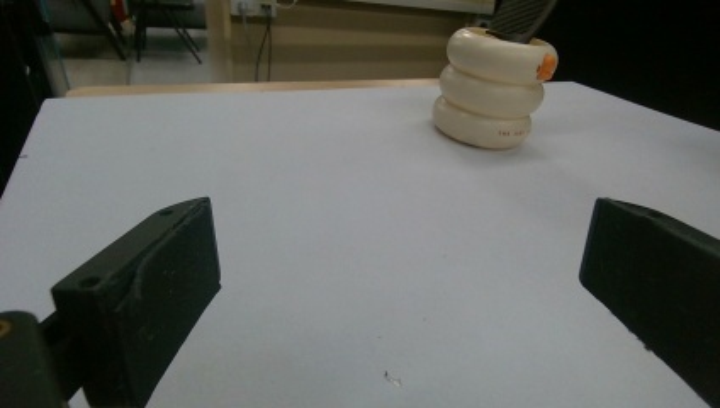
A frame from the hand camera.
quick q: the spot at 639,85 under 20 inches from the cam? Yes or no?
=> No
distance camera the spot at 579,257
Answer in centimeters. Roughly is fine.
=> About 24 centimeters
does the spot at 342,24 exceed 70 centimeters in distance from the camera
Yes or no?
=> Yes
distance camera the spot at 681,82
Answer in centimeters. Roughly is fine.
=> About 80 centimeters
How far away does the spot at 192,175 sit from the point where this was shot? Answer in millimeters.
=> About 262 millimeters
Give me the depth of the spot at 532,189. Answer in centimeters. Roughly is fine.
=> About 31 centimeters
